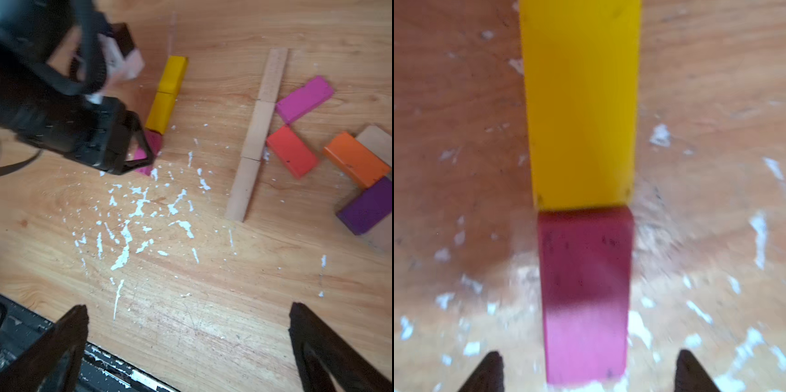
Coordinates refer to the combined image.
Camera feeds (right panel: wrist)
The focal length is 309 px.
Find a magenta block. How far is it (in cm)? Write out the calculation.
Position in the image: (583, 293)
Endpoints: (541, 298), (629, 294)
Size in pixels = √((629 - 541)² + (298 - 294)²) = 88 px
Actual size ≈ 2.8 cm
Depth = focal length · actual size / size in pixels = 309 · 2.8 / 88 = 9.8 cm
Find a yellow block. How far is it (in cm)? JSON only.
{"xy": [581, 78], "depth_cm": 8.0}
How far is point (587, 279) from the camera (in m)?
0.10
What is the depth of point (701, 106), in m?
0.10
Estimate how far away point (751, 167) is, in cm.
10.9
